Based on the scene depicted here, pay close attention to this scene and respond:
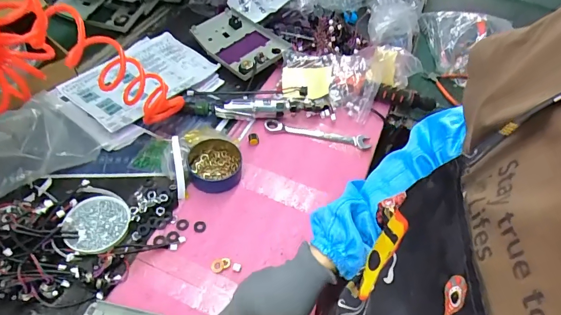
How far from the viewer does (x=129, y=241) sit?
595 mm

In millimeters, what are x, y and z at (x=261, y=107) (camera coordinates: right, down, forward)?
(-39, -103, 773)

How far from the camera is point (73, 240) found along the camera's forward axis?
22.78 inches

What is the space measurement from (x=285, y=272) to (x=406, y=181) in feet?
0.555

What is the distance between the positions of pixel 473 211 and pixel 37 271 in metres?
0.558

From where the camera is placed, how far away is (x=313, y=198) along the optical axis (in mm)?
675

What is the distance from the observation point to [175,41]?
3.087 feet

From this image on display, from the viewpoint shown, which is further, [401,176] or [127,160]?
[127,160]

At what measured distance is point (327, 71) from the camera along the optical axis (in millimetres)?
855

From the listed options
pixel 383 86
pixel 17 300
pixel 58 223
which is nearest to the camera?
pixel 17 300

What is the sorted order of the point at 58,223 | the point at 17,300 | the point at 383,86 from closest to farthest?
the point at 17,300
the point at 58,223
the point at 383,86

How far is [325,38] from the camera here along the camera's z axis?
3.034ft

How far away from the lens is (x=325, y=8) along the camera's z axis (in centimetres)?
101.2

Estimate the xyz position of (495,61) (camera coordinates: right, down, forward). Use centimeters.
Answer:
(19.6, -8.8, 34.2)

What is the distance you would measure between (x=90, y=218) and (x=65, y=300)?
0.132 m

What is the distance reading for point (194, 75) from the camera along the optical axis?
85.6 cm

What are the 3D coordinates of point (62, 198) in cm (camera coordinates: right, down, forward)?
(-36.1, 6.7, 62.0)

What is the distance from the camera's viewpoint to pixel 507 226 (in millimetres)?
198

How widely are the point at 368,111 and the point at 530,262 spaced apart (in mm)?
656

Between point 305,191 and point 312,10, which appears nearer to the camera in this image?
point 305,191

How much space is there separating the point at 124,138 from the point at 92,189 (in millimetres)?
127

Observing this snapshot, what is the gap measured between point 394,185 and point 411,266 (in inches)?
6.56
